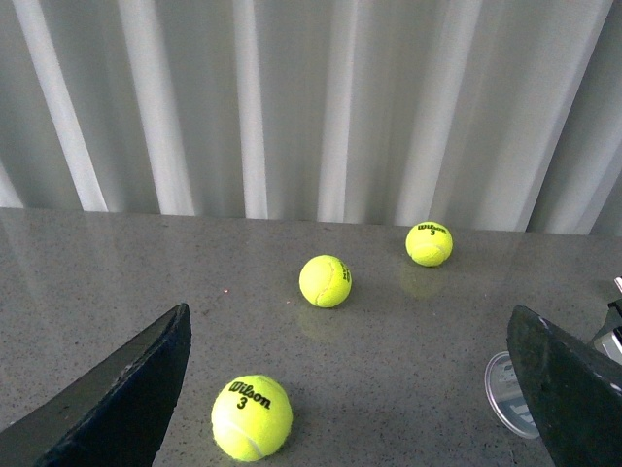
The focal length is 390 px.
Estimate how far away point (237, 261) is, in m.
0.591
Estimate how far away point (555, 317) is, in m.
0.518
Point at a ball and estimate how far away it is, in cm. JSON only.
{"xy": [251, 417], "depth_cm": 30.7}
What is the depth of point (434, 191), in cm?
67.7
